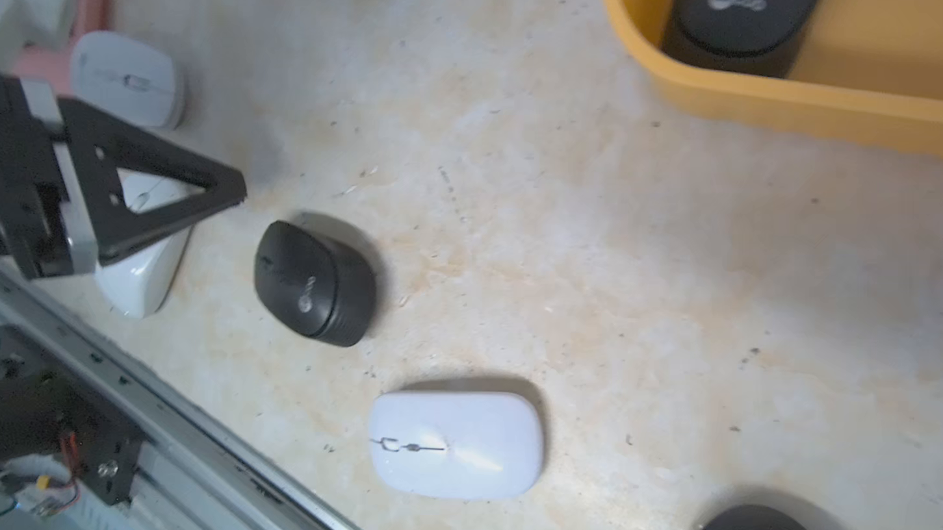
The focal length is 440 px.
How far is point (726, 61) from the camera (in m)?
0.178
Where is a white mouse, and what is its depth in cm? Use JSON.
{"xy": [455, 444], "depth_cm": 23.6}
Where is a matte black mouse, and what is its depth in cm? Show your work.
Position in the image: (312, 277)
Edge pixels: (255, 264), (374, 308)
Size in pixels = √((374 - 255)² + (308 - 264)²) = 127 px
Real size ≈ 7.8 cm
Distance = focal length × real size / size in pixels = 440 × 7.8 / 127 = 27.0 cm
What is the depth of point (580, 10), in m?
0.224
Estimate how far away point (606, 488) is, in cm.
23.4
